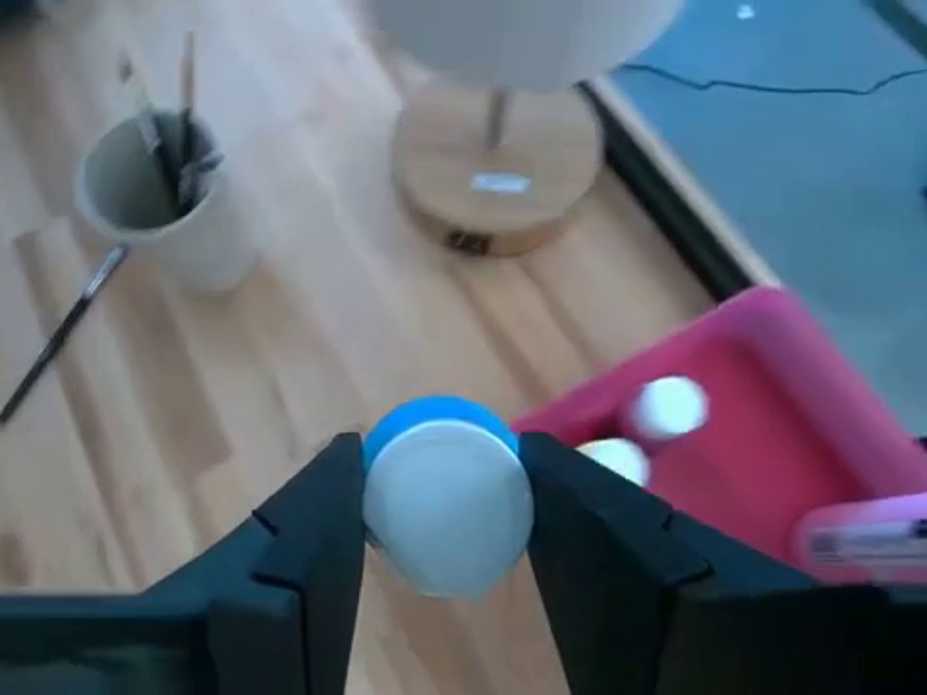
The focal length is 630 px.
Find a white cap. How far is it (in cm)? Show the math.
Location: (669, 414)
Edge pixels: (669, 377), (669, 439)
Apparent span = 439 - 377 = 62 px
Actual span ≈ 2.8 cm
Depth = focal length · actual span / apparent span = 630 · 2.8 / 62 = 28.5 cm
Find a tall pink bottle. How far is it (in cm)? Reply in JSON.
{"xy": [916, 539], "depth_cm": 25.7}
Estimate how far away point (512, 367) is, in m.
0.402
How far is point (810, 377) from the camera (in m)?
0.344
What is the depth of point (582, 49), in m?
0.245
